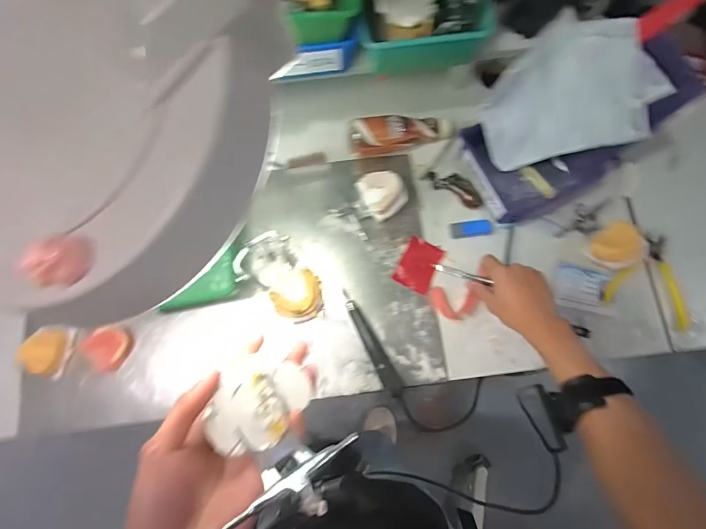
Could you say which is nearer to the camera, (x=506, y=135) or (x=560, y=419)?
(x=560, y=419)

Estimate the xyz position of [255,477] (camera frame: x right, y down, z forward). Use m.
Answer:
(-0.066, 0.144, 0.268)

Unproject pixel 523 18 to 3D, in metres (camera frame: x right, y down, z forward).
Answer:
(0.257, -0.371, 0.599)

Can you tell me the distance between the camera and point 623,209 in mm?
621

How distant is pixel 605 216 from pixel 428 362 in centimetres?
35.3

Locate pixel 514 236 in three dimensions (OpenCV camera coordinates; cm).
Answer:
(25.0, -4.4, 61.3)

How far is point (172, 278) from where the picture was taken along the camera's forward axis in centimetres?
21.2

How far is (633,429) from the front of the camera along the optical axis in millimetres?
368

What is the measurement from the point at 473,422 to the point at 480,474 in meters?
0.248

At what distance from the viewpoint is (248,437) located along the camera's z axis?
26.8 cm

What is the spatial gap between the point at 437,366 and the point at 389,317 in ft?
0.321

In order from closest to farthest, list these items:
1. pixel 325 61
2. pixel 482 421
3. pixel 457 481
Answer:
pixel 325 61 < pixel 457 481 < pixel 482 421

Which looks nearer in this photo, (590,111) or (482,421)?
(590,111)

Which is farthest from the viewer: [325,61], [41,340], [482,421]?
[482,421]

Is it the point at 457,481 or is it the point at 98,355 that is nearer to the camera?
the point at 98,355

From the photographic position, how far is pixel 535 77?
22.62 inches

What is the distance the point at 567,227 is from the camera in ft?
2.042

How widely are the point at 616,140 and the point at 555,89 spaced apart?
110 millimetres

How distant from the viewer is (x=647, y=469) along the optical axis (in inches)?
13.48

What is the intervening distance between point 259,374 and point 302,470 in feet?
0.230

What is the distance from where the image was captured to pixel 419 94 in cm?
71.3

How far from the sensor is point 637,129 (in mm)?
524

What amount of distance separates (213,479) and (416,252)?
1.420 ft
